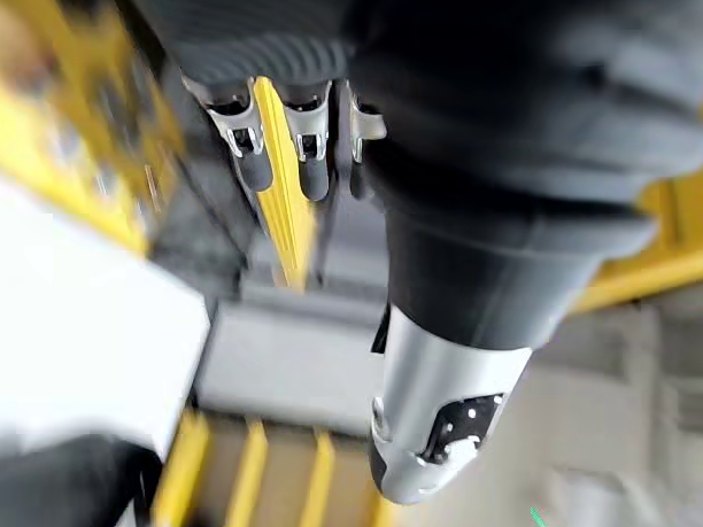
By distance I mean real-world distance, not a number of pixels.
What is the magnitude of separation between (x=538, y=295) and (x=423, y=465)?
98mm

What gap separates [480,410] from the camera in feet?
0.364

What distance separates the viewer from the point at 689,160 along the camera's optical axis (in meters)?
0.062

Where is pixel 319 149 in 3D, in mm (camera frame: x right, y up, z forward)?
(-14, 51, 158)

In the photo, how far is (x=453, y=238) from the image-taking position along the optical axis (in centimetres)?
6.6

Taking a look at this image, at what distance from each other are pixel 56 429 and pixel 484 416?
0.817 ft

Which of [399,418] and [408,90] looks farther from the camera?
[399,418]

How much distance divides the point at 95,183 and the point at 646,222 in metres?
1.010

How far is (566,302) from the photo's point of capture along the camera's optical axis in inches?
3.15

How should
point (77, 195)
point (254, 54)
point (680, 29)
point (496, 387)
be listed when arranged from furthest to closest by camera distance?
1. point (77, 195)
2. point (496, 387)
3. point (254, 54)
4. point (680, 29)

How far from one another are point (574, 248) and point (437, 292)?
0.027 meters

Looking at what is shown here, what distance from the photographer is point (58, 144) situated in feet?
2.313

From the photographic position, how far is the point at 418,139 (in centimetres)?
6.3

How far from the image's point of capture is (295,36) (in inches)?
2.69

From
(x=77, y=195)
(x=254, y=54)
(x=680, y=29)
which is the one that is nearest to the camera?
(x=680, y=29)

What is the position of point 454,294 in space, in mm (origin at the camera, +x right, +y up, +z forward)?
(23, -7, 76)

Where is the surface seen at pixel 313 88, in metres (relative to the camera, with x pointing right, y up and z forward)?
(-0.012, 0.054, 0.110)

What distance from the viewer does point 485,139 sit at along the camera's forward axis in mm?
55

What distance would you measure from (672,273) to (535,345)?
48.1 centimetres

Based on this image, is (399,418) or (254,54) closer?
(254,54)

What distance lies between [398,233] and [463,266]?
0.051ft

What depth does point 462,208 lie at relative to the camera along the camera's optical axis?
62 millimetres

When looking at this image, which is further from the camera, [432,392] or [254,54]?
[432,392]
